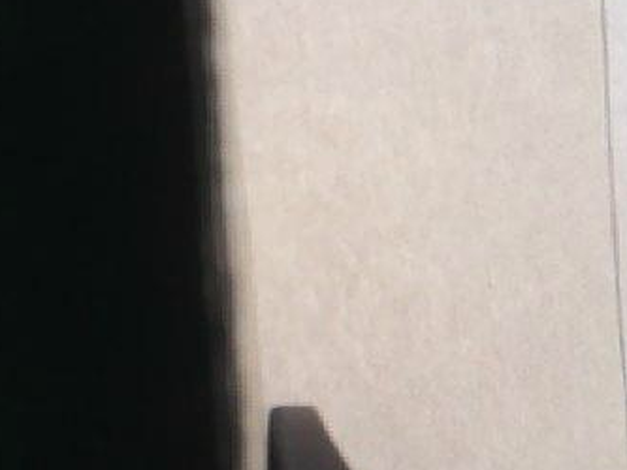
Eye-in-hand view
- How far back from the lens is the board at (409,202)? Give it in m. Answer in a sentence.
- From the viewpoint of this photo, the board at (409,202) is 0.228 metres away.
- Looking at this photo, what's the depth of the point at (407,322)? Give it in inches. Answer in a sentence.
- In camera coordinates, the point at (407,322) has a depth of 9.1 inches.
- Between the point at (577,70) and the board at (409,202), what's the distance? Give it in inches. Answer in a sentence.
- From the point at (577,70) to the board at (409,202) it is 3.3 inches.
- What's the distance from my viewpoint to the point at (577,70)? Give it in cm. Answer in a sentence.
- In this image, the depth of the point at (577,70) is roughly 27.8 centimetres.
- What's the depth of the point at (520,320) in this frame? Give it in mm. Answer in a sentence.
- Looking through the camera, the point at (520,320) is about 267 millimetres away.
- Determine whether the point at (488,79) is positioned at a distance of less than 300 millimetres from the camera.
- Yes.
